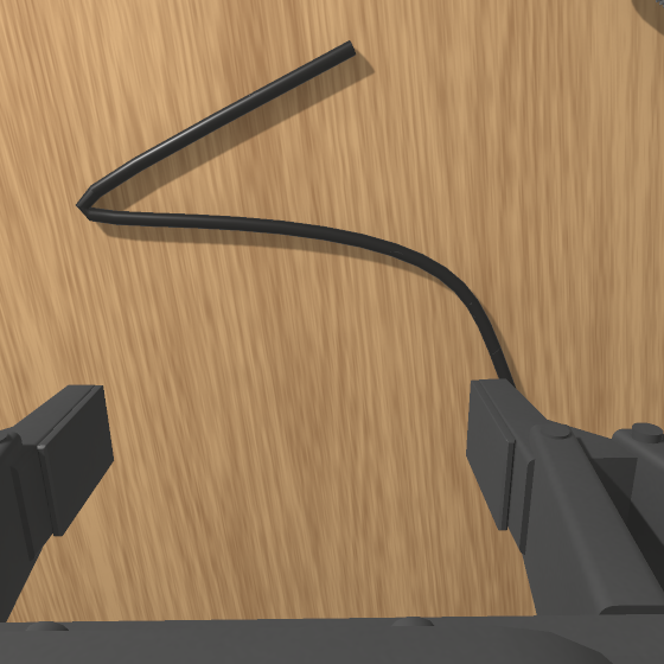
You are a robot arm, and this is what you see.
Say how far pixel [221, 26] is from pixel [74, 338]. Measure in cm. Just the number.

13.5

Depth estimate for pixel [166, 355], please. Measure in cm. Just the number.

24.6

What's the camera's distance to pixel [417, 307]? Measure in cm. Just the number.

24.1

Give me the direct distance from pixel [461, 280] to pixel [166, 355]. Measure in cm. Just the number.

12.6

